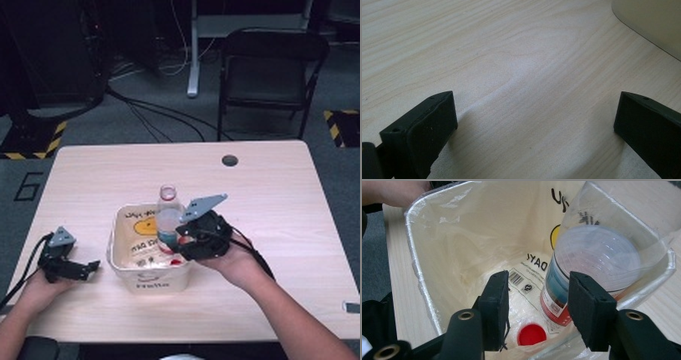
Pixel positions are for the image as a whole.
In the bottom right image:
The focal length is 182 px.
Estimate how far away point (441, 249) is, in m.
0.18
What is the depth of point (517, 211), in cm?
21.6
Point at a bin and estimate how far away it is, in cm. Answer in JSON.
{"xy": [421, 257], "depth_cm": 12.7}
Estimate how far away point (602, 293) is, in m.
0.07
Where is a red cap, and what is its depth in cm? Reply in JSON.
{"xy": [532, 334], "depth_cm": 22.3}
